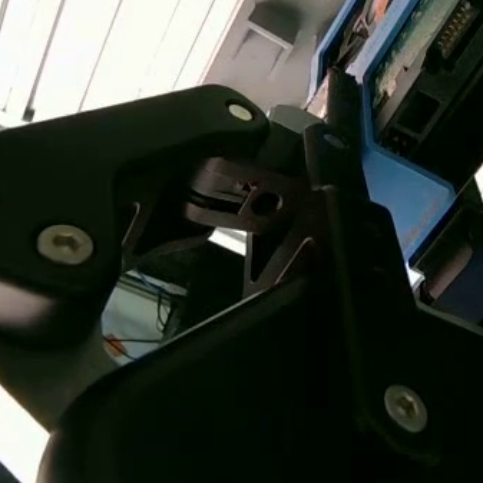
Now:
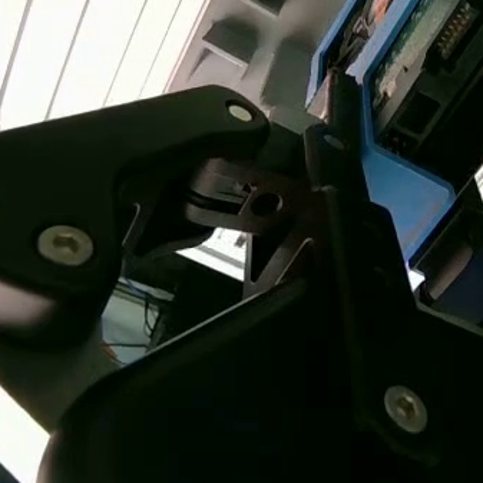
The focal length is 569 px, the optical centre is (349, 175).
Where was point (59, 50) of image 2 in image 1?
[97, 34]
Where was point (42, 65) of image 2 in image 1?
[79, 49]
